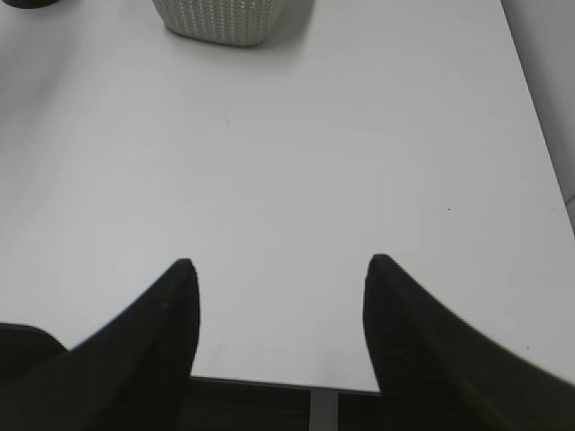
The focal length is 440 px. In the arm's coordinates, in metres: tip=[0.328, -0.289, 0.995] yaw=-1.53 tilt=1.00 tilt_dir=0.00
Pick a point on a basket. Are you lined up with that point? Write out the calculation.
Basket: pixel (240, 22)
Spot straight below the gripper: (262, 409)
Offset right in the picture: about -0.027 m
Offset up in the picture: about 0.348 m
Picture right, in the arm's axes = (cos(yaw), sin(yaw)) = (cos(-1.53), sin(-1.53)) = (0.041, -0.999)
Picture up, in the arm's axes = (-sin(yaw), cos(yaw)) = (0.999, 0.041)
Move = offset right * picture right + offset up * picture up = -0.027 * (0.041, -0.999) + 0.348 * (0.999, 0.041) = (0.347, 0.041) m
Goal = tip + move = (0.328, -0.289) + (0.347, 0.041) = (0.675, -0.248) m
Length of the move = sqrt(0.347^2 + 0.041^2) = 0.349 m
Lined up (within 0.02 m)? 0.349 >= 0.02, so no
